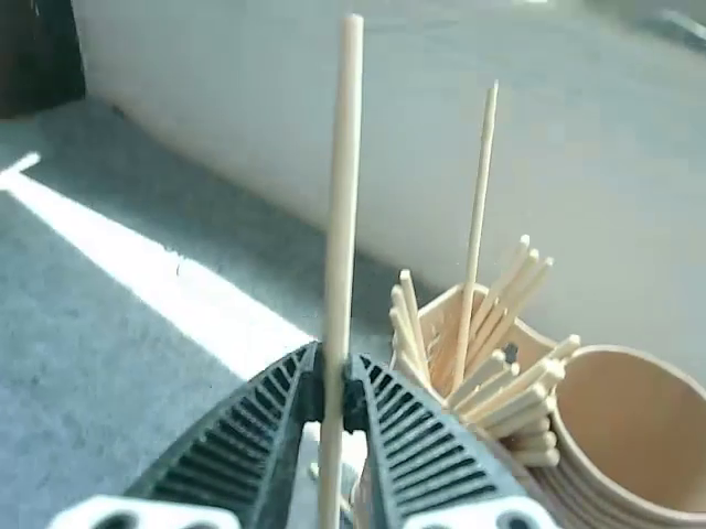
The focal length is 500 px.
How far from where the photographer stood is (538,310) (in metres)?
0.465

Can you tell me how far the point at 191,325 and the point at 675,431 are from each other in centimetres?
35.8

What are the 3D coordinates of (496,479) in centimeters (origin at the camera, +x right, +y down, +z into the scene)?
(2.2, 3.6, 8.3)

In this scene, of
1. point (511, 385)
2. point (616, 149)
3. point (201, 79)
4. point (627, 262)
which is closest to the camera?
point (511, 385)

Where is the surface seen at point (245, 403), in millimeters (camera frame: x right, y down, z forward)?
(-25, 29, 103)

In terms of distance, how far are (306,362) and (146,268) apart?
0.402m

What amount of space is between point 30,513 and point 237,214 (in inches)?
13.42

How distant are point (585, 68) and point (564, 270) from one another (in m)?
0.170

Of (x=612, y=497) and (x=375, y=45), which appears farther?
(x=375, y=45)

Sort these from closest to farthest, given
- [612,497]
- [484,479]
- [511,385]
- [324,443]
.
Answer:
[484,479] → [324,443] → [612,497] → [511,385]

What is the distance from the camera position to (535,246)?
1.427 feet

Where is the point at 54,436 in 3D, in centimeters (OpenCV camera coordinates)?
(-21.1, 11.7, 33.7)

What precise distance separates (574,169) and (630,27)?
10.9cm

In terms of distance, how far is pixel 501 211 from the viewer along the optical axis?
435mm

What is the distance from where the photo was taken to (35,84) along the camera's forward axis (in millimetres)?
614

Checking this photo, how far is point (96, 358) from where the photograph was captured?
1.279 ft

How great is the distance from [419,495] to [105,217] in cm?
52.6

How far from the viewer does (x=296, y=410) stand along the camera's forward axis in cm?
10.9

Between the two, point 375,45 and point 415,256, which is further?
point 415,256

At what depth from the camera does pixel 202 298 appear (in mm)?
457

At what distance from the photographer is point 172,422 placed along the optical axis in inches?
14.23

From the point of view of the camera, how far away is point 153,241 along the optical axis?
503mm

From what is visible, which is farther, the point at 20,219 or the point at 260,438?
the point at 20,219
